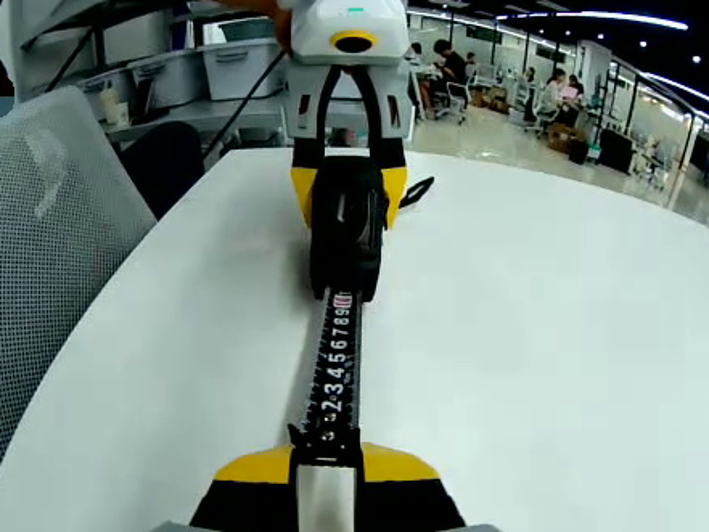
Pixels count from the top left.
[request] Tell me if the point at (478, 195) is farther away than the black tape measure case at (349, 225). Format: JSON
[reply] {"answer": true}
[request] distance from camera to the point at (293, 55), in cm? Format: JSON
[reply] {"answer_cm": 21.9}
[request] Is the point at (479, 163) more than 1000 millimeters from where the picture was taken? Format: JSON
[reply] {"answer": false}
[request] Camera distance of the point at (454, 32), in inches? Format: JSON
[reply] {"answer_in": 185.4}
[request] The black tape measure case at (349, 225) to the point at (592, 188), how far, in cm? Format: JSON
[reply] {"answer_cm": 55.9}
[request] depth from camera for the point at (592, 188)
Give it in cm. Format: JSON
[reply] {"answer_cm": 51.1}
